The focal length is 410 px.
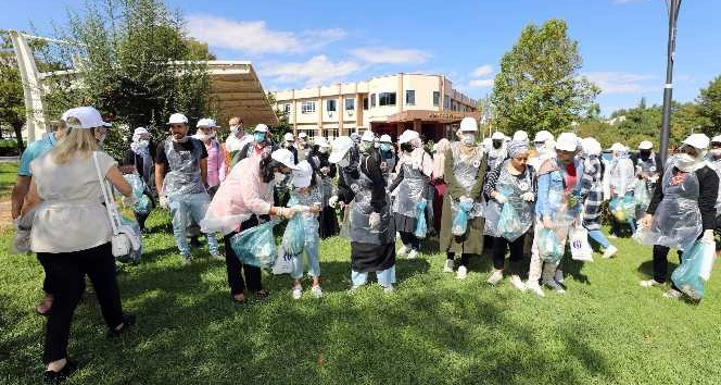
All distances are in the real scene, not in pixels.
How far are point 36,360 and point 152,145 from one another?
5201 mm

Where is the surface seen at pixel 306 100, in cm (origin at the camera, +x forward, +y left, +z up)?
(5312, 700, 1195)

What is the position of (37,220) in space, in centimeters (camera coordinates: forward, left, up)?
(296, 234, -20)

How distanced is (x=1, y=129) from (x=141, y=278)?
42.0 metres

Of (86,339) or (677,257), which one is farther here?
(677,257)

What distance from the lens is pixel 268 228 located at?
414cm

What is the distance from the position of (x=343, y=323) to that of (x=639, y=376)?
8.10ft

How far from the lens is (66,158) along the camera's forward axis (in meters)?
2.94

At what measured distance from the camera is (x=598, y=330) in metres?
3.96

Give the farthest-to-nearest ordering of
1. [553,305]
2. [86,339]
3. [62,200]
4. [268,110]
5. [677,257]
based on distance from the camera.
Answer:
1. [268,110]
2. [677,257]
3. [553,305]
4. [86,339]
5. [62,200]

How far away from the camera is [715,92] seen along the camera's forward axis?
35375mm

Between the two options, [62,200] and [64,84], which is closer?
[62,200]

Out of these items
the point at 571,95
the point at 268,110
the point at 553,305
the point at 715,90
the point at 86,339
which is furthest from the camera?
the point at 715,90

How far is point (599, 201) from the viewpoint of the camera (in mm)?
7023

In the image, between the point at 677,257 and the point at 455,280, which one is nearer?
the point at 455,280

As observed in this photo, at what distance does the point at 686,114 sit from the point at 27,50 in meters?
48.0

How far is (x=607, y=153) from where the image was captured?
31.1 ft

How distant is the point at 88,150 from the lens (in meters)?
3.04

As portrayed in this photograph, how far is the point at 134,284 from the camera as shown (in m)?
4.91

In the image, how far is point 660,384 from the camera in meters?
3.13

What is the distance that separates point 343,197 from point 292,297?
4.10 ft

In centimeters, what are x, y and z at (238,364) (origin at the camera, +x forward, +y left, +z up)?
(328, 98, -138)

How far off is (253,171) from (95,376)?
205 centimetres
